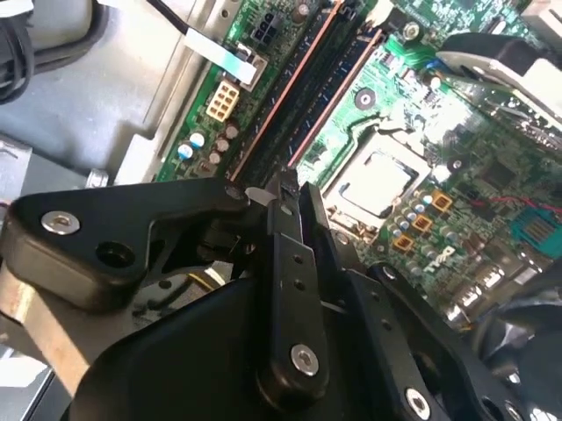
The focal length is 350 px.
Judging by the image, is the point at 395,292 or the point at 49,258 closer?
the point at 49,258

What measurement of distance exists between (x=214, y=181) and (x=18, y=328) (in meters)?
0.062

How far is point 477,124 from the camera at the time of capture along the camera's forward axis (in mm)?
204

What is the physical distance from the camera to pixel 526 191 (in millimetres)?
229

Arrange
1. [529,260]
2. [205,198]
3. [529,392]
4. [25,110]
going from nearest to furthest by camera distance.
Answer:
[205,198]
[529,392]
[25,110]
[529,260]

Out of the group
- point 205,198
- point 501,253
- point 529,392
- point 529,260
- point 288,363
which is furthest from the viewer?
point 501,253

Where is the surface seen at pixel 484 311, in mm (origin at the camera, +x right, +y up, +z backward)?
(144, -72, -242)

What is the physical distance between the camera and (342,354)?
0.077m

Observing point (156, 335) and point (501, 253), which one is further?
point (501, 253)

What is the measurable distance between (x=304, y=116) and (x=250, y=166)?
0.140 feet

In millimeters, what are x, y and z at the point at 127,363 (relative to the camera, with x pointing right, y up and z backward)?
(-24, -24, -55)

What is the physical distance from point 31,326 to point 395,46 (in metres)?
0.191

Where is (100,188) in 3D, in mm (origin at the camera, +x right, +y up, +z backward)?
(-43, 5, -83)

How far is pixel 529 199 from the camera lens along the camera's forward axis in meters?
0.232

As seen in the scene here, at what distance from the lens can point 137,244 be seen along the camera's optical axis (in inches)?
2.87

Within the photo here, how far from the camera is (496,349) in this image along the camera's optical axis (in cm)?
20.2

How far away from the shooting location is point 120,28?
0.184m

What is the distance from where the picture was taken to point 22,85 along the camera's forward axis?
0.171 metres

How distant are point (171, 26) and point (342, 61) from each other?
9.3 cm

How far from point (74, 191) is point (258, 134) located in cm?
10.1

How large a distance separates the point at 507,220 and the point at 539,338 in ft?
0.278

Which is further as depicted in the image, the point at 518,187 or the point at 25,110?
the point at 518,187

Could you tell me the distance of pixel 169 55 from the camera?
0.192 meters
